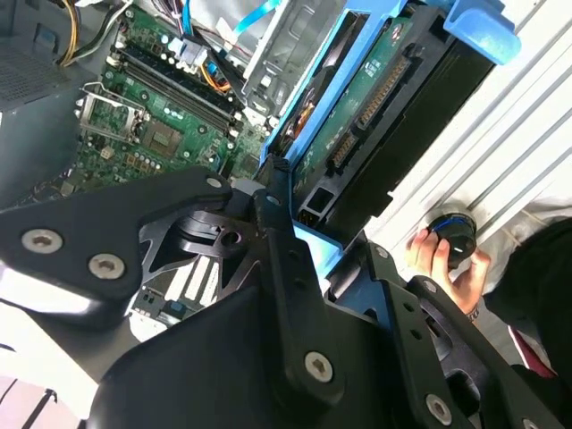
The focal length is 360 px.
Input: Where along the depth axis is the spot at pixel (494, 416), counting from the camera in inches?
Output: 3.2 in.
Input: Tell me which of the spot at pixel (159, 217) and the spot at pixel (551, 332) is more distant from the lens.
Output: It would be the spot at pixel (551, 332).
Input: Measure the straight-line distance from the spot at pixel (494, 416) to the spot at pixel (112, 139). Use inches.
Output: Approximately 18.4 in.
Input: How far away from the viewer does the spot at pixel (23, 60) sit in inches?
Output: Approximately 14.1 in.
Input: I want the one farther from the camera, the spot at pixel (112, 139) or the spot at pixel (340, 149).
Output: The spot at pixel (112, 139) is the farther one.
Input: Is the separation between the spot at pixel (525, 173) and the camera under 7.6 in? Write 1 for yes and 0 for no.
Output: 0
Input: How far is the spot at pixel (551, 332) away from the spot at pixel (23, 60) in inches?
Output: The distance is about 36.6 in.
